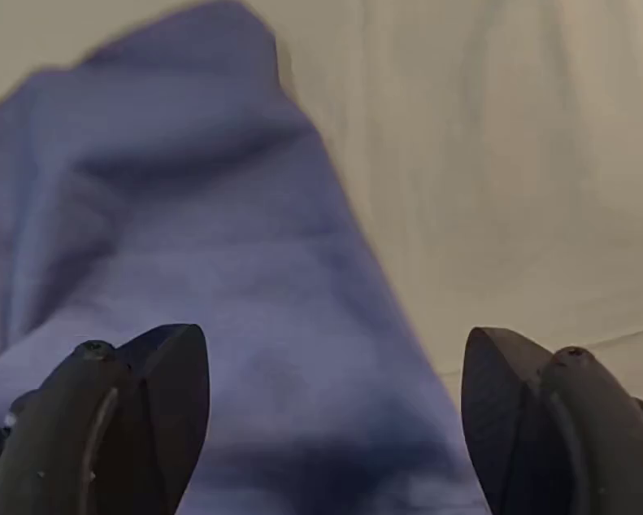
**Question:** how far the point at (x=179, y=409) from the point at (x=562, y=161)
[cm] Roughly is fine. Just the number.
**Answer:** 15

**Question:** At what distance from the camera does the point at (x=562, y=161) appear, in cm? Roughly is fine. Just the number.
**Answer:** 15

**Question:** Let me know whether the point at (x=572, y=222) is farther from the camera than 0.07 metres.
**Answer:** Yes

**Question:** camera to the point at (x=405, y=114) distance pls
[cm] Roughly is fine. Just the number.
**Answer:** 15

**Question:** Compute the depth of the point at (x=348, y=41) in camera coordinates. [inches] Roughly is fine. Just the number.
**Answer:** 6

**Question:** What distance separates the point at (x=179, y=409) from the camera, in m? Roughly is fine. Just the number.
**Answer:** 0.10

